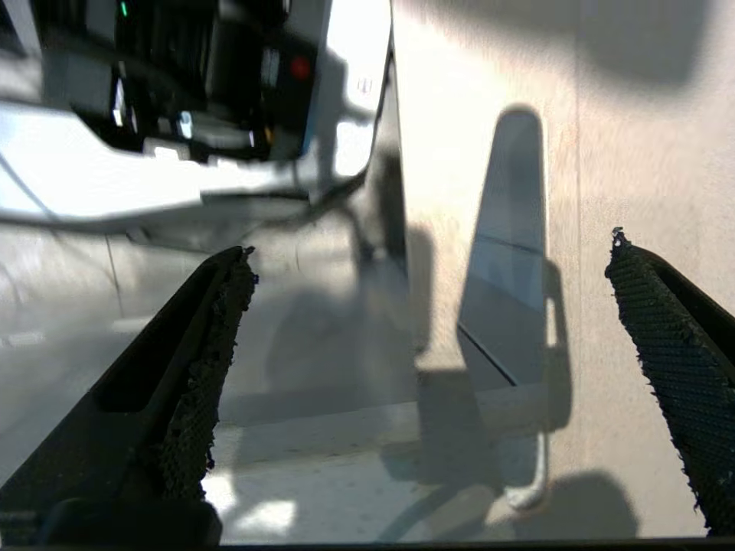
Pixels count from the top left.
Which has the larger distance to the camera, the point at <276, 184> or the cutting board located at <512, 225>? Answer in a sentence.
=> In this photo, of the point at <276, 184> and the cutting board located at <512, 225>, the more distant one is the point at <276, 184>.
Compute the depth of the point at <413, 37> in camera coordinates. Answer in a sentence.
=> The range from the camera to the point at <413, 37> is 15.3 centimetres.
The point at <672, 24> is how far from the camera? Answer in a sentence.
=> The point at <672, 24> has a depth from the camera of 14.9 centimetres.
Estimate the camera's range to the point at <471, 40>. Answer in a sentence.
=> The distance between the camera and the point at <471, 40> comes out to 15.2 centimetres.
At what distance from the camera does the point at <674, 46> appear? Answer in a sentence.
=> Looking through the camera, the point at <674, 46> is about 15.0 centimetres away.
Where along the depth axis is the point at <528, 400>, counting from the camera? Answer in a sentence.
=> From the lens, the point at <528, 400> is about 17.0 centimetres away.
